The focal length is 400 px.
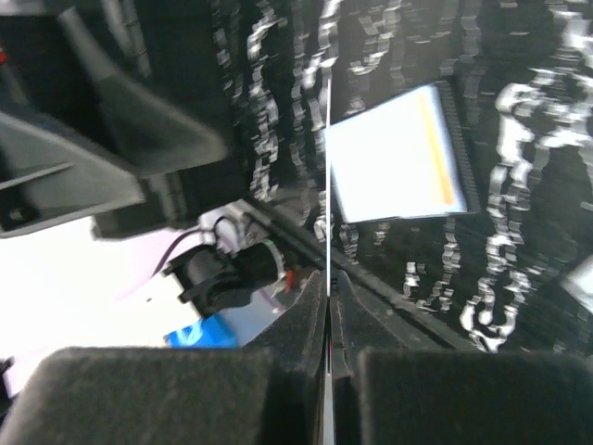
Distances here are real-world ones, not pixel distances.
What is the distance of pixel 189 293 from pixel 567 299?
0.391m

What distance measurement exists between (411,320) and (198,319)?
0.880 feet

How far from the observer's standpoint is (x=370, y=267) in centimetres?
42.0

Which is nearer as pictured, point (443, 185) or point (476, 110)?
point (476, 110)

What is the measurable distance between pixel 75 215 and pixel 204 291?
0.318 meters

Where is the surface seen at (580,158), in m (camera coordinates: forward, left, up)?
(0.218, -0.165, 0.038)

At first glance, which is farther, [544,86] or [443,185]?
[443,185]

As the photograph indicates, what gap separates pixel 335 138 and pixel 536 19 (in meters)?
0.198

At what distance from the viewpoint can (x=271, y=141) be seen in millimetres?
506

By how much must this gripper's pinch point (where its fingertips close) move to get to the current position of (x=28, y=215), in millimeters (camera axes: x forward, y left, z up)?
(57, 141, 24)

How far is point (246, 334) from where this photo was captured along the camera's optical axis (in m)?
0.805

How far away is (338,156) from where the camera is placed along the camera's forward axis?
0.386 m

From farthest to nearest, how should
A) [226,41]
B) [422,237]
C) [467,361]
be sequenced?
[226,41]
[422,237]
[467,361]

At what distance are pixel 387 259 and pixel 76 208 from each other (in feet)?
0.915

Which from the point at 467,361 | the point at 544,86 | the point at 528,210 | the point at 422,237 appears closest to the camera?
the point at 467,361

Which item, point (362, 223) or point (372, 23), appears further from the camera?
point (362, 223)

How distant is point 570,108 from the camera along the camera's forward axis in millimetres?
215

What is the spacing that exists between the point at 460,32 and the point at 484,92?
42 mm

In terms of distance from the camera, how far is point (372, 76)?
13.13 inches

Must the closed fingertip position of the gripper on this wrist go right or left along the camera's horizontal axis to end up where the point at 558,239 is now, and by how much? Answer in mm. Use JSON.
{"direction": "right", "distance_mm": 157}

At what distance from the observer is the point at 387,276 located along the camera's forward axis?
0.402 meters

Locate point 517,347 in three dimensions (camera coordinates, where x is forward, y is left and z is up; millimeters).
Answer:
(296, -173, -97)

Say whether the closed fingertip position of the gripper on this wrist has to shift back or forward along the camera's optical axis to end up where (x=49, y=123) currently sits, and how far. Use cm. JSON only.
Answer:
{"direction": "forward", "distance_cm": 3.4}

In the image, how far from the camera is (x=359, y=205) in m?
0.386

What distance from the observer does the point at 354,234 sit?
0.424 metres

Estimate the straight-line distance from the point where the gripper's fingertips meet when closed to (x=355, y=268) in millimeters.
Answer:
303

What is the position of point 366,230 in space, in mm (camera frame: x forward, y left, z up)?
(406, -72, -8)
